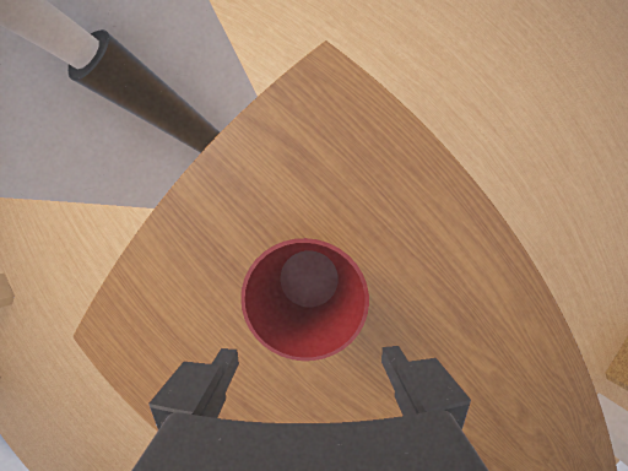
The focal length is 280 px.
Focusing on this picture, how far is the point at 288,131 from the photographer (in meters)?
0.28

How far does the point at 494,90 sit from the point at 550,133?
0.37 metres

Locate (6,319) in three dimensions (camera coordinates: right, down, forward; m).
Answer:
(-2.224, 0.608, 1.092)

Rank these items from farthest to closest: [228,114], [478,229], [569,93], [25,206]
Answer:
[25,206] > [569,93] > [228,114] > [478,229]

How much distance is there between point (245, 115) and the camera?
0.912ft

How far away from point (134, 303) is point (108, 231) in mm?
1034

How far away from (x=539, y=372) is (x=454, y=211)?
28.4 cm

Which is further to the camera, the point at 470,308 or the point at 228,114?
the point at 228,114

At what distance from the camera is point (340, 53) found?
0.27 metres

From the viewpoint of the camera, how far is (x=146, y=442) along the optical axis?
1086 mm

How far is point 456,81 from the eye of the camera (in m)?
0.98

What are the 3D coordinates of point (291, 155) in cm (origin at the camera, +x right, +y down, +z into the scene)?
(-2.3, -8.2, 27.9)

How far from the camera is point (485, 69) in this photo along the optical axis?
971mm

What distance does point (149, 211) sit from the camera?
1030 mm

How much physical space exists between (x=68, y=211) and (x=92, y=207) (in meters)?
0.20

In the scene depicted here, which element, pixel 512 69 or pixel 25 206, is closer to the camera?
pixel 512 69

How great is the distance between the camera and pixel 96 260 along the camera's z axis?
3.431 feet
